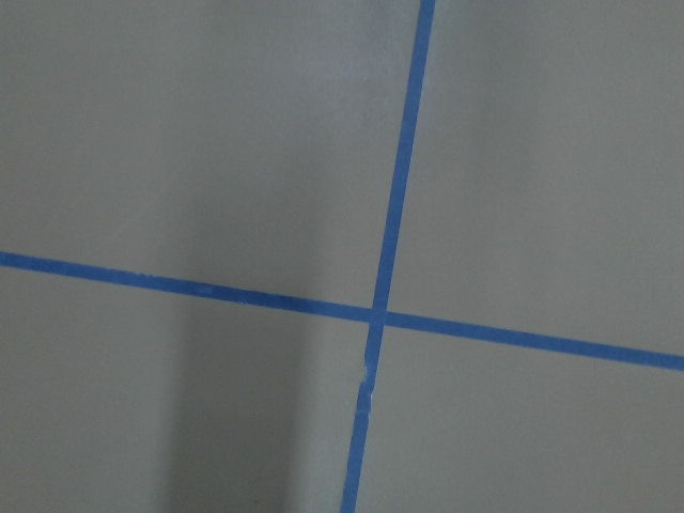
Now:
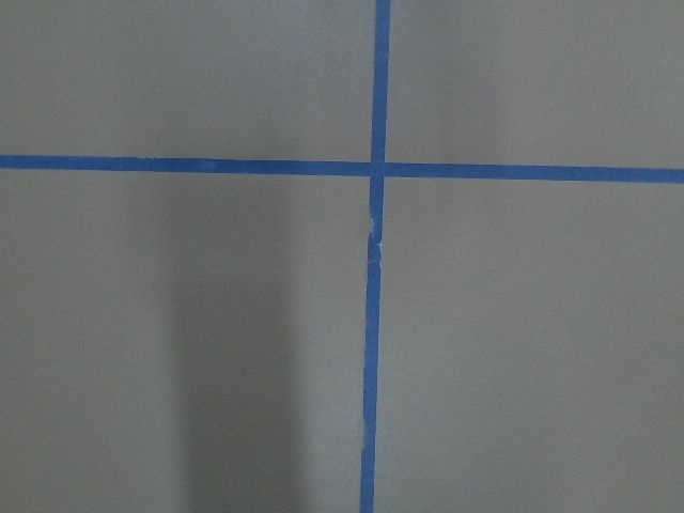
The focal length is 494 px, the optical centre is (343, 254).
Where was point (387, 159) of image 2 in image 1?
[389, 308]
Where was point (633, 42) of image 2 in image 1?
[655, 221]
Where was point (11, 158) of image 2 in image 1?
[5, 256]
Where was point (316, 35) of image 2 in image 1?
[332, 174]
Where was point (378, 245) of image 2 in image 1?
[369, 395]
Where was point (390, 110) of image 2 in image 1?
[398, 259]
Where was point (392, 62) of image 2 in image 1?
[406, 211]
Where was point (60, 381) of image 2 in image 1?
[18, 492]
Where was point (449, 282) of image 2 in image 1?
[438, 445]
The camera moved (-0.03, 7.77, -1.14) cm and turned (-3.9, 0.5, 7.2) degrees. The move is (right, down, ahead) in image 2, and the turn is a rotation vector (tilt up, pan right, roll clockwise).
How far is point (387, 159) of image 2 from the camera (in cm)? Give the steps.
Match in image 1: (389, 308)
Lens distortion: small
Corrected for the turn = (389, 308) rotated by (3.9, -0.5, -7.2) degrees = (389, 268)
Parallax in y = 268 − 159 = 109 px
Pixels from centre = 268 − 254 = 14 px
Depth = (focal length × move down − pixels from centre × move ahead) / parallax = (494 × 7.77 − 14 × (-1.14)) / 109 = (3838.38 − (-15.96)) / 109 = 3854.34 / 109 = 35.4 cm
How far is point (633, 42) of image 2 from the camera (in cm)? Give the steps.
Match in image 1: (655, 221)
Lens distortion: small
Corrected for the turn = (655, 221) rotated by (3.9, -0.5, -7.2) degrees = (643, 148)
Parallax in y = 148 − 42 = 106 px
Pixels from centre = 148 − 254 = -106 px
Depth = (focal length × move down − pixels from centre × move ahead) / parallax = (494 × 7.77 − (-106) × (-1.14)) / 106 = (3838.38 − 120.84) / 106 = 3717.54 / 106 = 35.1 cm
